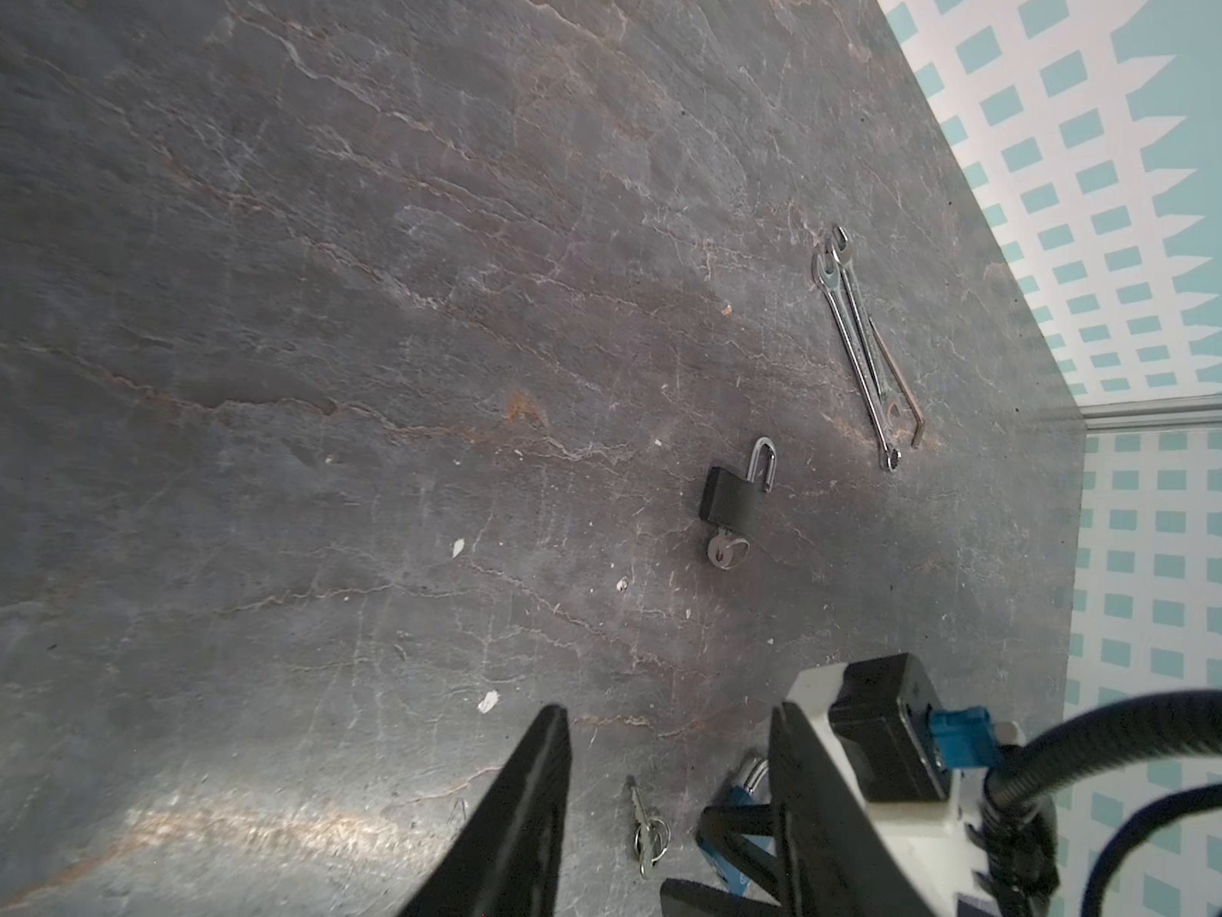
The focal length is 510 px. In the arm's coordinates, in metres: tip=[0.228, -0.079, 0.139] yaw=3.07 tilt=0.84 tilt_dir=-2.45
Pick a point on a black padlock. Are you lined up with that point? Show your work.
Black padlock: pixel (729, 505)
Spot straight below the gripper: (442, 607)
Gap right in the picture ≈ 0.148 m
Gap up in the picture ≈ 0.033 m
Picture right, in the arm's axes = (cos(yaw), sin(yaw)) = (cos(3.07), sin(3.07)) = (-0.997, 0.072)
Picture up, in the arm's axes = (-sin(yaw), cos(yaw)) = (-0.072, -0.997)
Move = gap right · picture right + gap up · picture up = 0.148 · (-0.997, 0.072) + 0.033 · (-0.072, -0.997) = (-0.150, -0.022) m
New position = tip + move = (0.228, -0.079) + (-0.150, -0.022) = (0.078, -0.101) m
Distance to move = √((-0.150)² + (-0.022)²) = 0.152 m
Lined up (within 0.02 m)? 0.152 ≥ 0.02, so no
